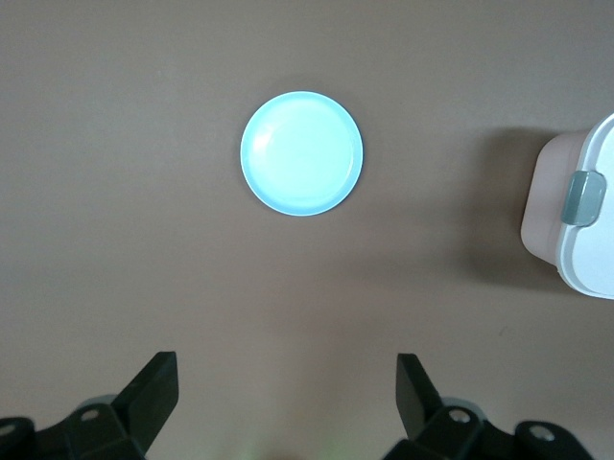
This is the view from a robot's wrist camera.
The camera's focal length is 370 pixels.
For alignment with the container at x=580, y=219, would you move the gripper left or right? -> Right
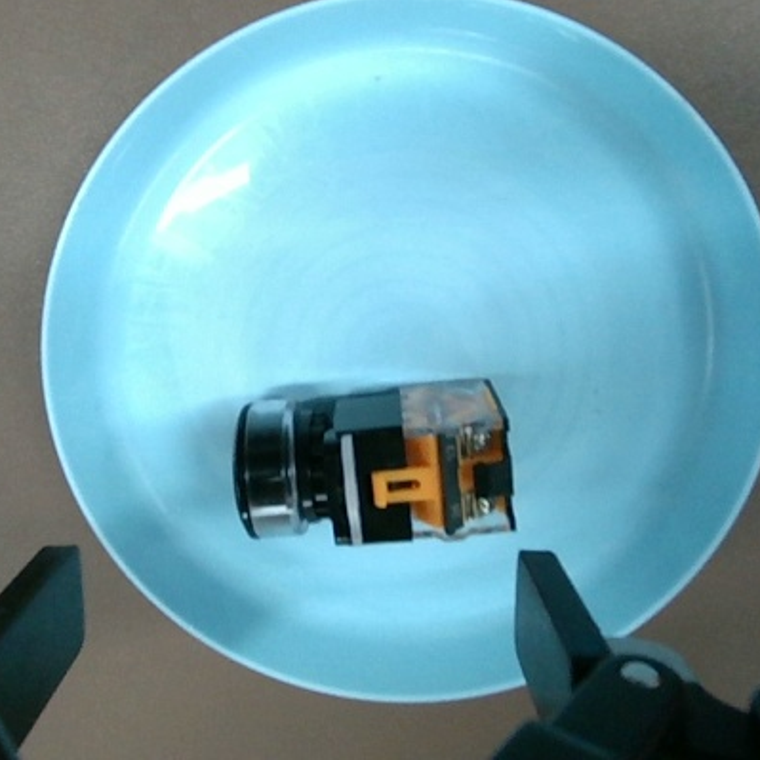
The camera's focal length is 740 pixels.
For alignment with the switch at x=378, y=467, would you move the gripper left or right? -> Right
